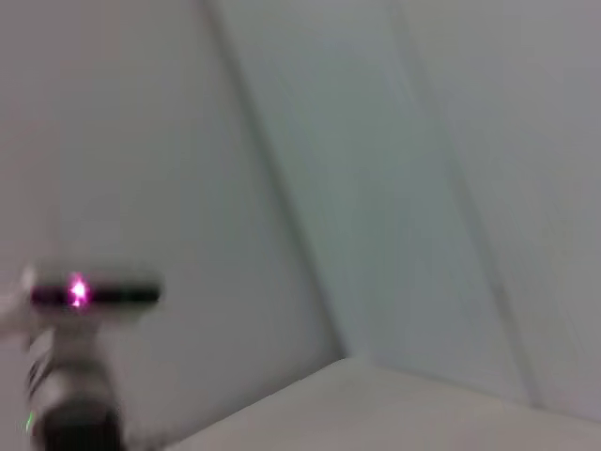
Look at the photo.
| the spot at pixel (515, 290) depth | 23in. |
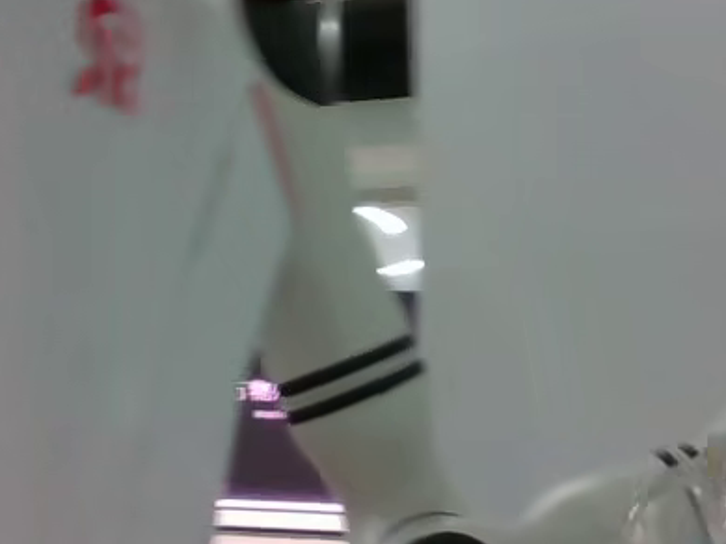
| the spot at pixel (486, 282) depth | 31in. |
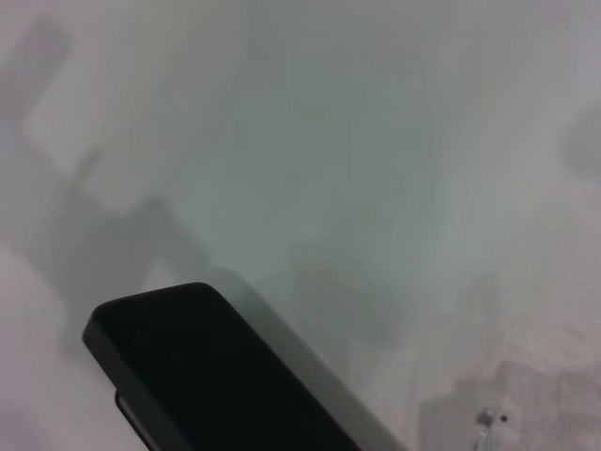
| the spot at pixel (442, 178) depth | 11in. |
